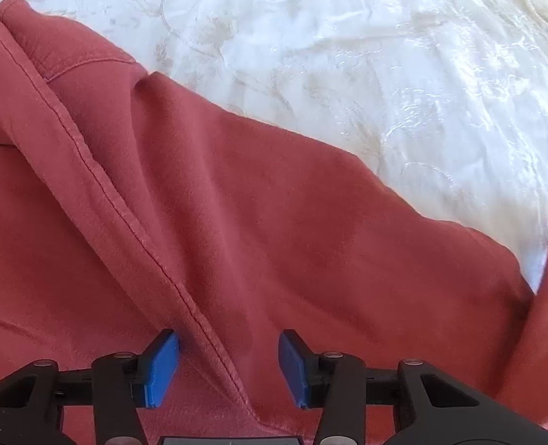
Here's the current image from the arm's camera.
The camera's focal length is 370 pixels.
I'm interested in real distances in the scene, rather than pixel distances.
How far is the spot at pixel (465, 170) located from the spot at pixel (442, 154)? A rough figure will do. 31 millimeters.
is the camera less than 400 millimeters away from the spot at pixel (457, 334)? Yes.
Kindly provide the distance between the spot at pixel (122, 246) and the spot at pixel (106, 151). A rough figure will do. 56 millimeters.
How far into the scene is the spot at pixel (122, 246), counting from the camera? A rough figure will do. 146 millimeters.
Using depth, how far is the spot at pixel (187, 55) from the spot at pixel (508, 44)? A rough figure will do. 545 millimeters.
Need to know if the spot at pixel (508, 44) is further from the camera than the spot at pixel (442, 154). Yes.
